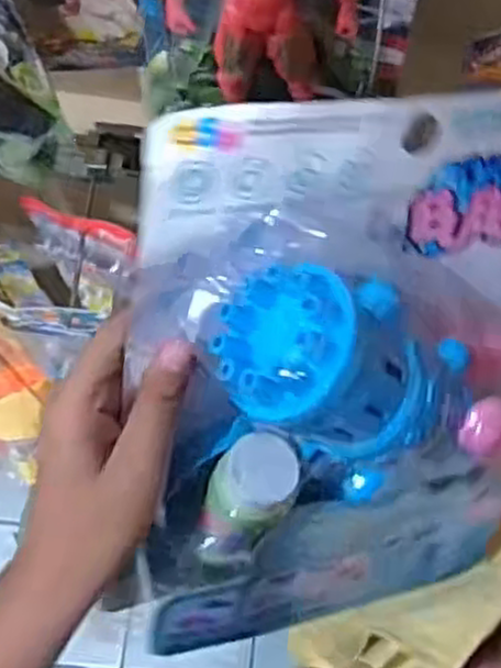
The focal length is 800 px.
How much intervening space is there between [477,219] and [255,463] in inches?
5.94

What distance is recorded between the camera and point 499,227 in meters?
0.373

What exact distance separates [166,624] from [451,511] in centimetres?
15.2

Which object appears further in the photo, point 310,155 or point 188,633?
point 188,633

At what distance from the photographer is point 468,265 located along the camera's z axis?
378mm

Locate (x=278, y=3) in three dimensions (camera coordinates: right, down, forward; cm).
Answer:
(1.3, -15.9, 36.8)

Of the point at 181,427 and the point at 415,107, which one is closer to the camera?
the point at 415,107

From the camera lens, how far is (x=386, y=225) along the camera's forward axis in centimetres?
34.4

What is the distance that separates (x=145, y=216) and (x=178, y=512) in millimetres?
157

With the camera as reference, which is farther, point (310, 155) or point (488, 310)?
point (488, 310)

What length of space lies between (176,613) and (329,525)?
3.16 inches

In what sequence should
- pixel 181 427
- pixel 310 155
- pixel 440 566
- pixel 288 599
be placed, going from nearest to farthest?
1. pixel 310 155
2. pixel 181 427
3. pixel 288 599
4. pixel 440 566

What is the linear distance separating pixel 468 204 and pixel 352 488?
143mm

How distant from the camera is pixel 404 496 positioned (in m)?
0.409

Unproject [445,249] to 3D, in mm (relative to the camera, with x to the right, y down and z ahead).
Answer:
(90, -39, 364)

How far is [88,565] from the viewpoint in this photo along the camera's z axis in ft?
1.123

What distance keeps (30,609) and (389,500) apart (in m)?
0.166

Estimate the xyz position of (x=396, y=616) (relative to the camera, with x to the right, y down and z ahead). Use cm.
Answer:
(7.6, 14.2, 44.4)

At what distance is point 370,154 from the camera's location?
0.318 meters

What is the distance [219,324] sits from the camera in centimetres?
32.8

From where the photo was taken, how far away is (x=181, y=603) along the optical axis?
401 millimetres

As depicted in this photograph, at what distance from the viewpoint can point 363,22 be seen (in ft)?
1.295

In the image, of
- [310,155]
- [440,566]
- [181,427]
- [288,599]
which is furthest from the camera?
[440,566]
